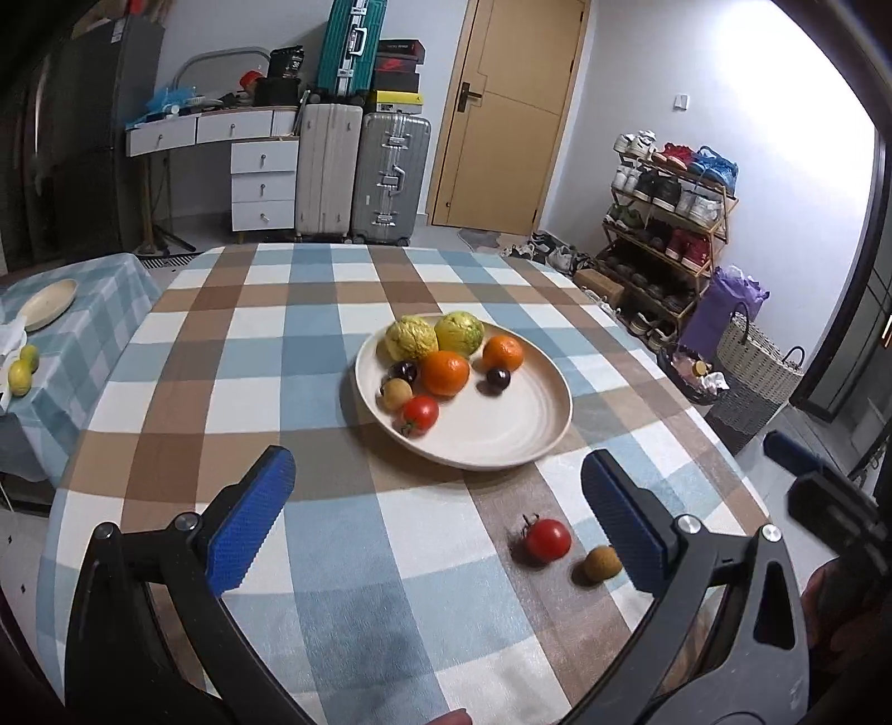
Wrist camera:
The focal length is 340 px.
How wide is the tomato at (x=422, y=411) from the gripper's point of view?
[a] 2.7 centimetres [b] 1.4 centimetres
[a] 2.7 centimetres
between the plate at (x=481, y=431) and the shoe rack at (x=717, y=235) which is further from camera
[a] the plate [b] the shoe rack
[b] the shoe rack
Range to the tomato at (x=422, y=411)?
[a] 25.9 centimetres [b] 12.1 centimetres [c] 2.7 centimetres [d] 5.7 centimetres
[a] 25.9 centimetres
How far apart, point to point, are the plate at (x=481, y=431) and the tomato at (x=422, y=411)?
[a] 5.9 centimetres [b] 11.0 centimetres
[a] 5.9 centimetres
